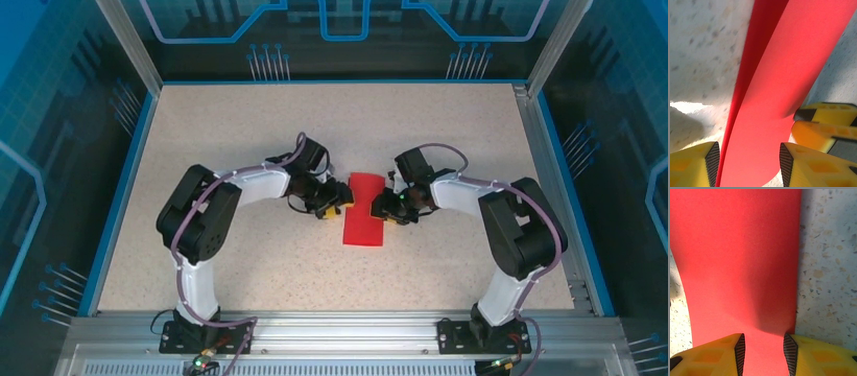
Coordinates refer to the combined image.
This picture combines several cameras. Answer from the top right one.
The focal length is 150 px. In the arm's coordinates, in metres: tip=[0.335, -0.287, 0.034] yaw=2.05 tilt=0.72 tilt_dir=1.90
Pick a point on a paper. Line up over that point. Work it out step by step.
Paper: pixel (778, 97)
Spot straight below the gripper: (728, 128)
Error right in the picture ≈ 0.051 m
Error up in the picture ≈ 0.004 m
Picture right, in the arm's axes = (cos(yaw), sin(yaw)) = (cos(2.05), sin(2.05)) = (-0.461, 0.887)
Picture up, in the arm's axes = (-sin(yaw), cos(yaw)) = (-0.887, -0.461)
Move = error right × picture right + error up × picture up = 0.051 × (-0.461, 0.887) + 0.004 × (-0.887, -0.461) = (-0.027, 0.043) m
Target = tip + move = (0.335, -0.287) + (-0.027, 0.043) = (0.308, -0.244) m
Length of the move = √((-0.027)² + 0.043²) = 0.051 m
Lined up already (within 0.02 m)? 0.051 ≥ 0.02, so no
